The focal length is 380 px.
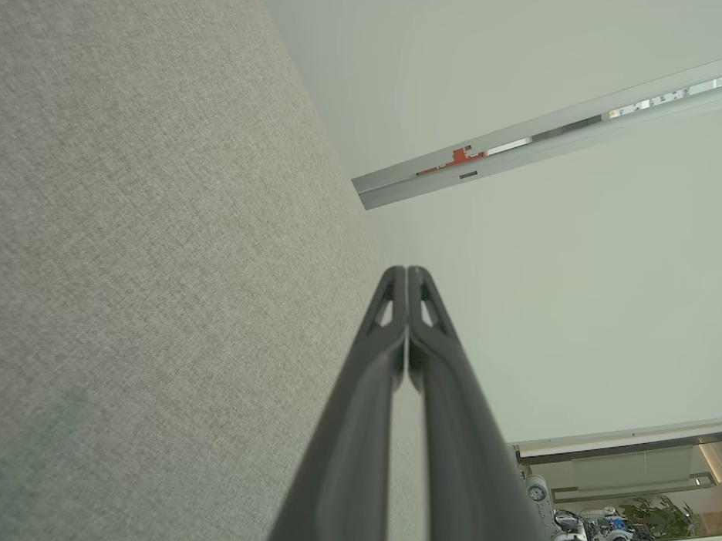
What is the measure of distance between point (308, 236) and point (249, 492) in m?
0.18

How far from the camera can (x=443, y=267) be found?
86.7 centimetres

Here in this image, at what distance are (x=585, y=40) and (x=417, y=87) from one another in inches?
11.09

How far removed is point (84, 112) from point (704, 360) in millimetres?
1262

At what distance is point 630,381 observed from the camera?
0.96 m

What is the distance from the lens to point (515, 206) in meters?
0.75

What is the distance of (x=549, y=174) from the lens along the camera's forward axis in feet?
2.28

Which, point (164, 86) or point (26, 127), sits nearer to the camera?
point (26, 127)

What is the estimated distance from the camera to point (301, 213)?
1.030ft

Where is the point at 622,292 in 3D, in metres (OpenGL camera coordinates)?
(0.600, -0.051, -0.812)

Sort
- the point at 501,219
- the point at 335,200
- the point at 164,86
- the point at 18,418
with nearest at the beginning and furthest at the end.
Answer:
the point at 18,418 → the point at 164,86 → the point at 335,200 → the point at 501,219

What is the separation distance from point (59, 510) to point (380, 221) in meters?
0.73

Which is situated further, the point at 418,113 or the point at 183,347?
the point at 418,113

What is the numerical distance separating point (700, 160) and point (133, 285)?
877 mm

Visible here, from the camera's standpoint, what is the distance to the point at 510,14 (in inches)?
22.02

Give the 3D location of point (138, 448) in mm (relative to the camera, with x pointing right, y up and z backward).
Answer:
(-94, -76, -165)

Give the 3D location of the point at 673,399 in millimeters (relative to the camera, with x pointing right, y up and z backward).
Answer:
(873, -365, -973)

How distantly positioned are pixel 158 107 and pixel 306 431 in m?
0.22

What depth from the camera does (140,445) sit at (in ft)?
0.55

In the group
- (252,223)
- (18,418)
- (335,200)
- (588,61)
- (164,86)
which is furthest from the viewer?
(588,61)

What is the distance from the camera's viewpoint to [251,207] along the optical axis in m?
0.26

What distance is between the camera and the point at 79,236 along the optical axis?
0.522 feet

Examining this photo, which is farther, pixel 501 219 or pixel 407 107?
pixel 501 219
